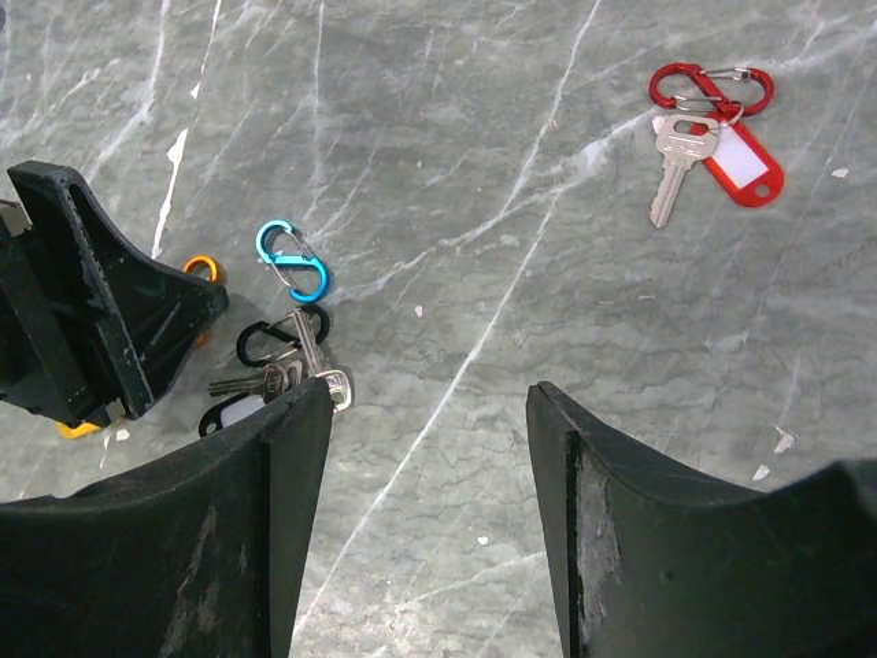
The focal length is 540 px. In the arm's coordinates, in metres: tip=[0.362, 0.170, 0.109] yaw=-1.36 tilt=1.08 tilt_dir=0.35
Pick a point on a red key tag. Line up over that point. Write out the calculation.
Red key tag: pixel (742, 163)
Where the gripper would land: (499, 400)
Error right in the picture ≈ 0.108 m
Error up in the picture ≈ 0.101 m
Picture right, in the arm's axes = (cos(yaw), sin(yaw)) = (cos(-1.36), sin(-1.36)) = (0.209, -0.978)
Picture up, in the arm's axes = (-sin(yaw), cos(yaw)) = (0.978, 0.209)
Move = error right × picture right + error up × picture up = 0.108 × (0.209, -0.978) + 0.101 × (0.978, 0.209) = (0.121, -0.085) m
Goal = tip + move = (0.362, 0.170) + (0.121, -0.085) = (0.483, 0.085) m
Distance to move = √(0.121² + (-0.085)²) = 0.148 m
Already lined up (within 0.02 m)? 0.148 ≥ 0.02, so no
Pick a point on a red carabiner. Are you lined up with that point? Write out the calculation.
Red carabiner: pixel (726, 108)
Where the gripper would land: (499, 400)
Error right in the picture ≈ 0.104 m
Error up in the picture ≈ 0.126 m
Picture right, in the arm's axes = (cos(yaw), sin(yaw)) = (cos(-1.36), sin(-1.36)) = (0.209, -0.978)
Picture up, in the arm's axes = (-sin(yaw), cos(yaw)) = (0.978, 0.209)
Move = error right × picture right + error up × picture up = 0.104 × (0.209, -0.978) + 0.126 × (0.978, 0.209) = (0.145, -0.075) m
Goal = tip + move = (0.362, 0.170) + (0.145, -0.075) = (0.507, 0.095) m
Distance to move = √(0.145² + (-0.075)²) = 0.163 m
Lined up (within 0.02 m)? 0.163 ≥ 0.02, so no
